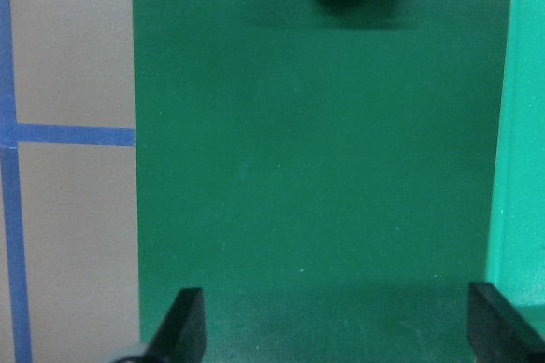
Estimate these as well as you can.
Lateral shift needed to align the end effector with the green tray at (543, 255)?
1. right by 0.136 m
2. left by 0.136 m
1

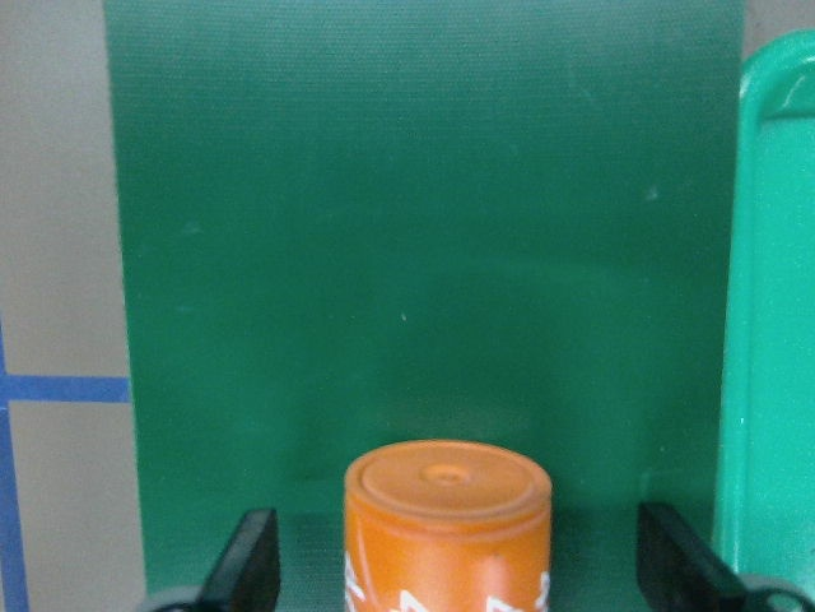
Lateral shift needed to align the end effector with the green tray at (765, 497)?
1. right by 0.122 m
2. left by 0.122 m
1

